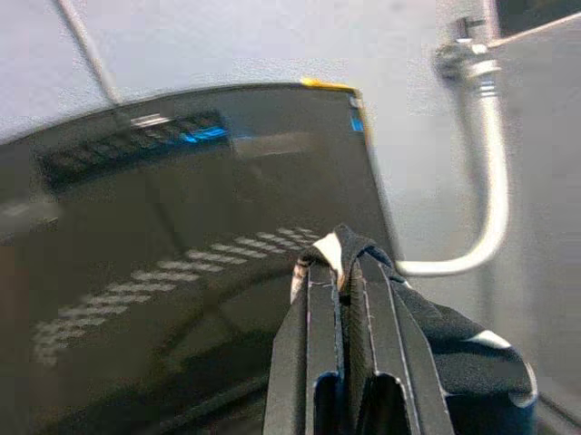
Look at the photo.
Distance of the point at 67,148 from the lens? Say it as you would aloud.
twenty-eight centimetres
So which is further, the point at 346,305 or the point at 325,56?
the point at 325,56
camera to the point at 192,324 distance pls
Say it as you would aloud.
thirty-two centimetres
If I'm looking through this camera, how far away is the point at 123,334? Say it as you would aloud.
thirty centimetres
